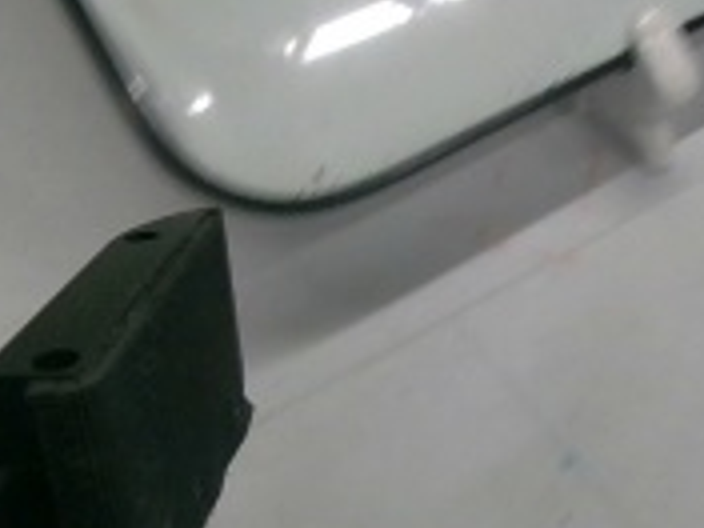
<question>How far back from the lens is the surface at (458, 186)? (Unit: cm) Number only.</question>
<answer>21.8</answer>
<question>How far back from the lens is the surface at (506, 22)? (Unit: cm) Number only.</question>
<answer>19.0</answer>
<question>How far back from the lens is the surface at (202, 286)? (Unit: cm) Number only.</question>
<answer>10.3</answer>
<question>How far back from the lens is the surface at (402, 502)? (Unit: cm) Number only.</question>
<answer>16.4</answer>
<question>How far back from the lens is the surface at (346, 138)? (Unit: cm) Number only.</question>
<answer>17.7</answer>
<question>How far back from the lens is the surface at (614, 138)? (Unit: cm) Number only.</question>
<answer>22.3</answer>
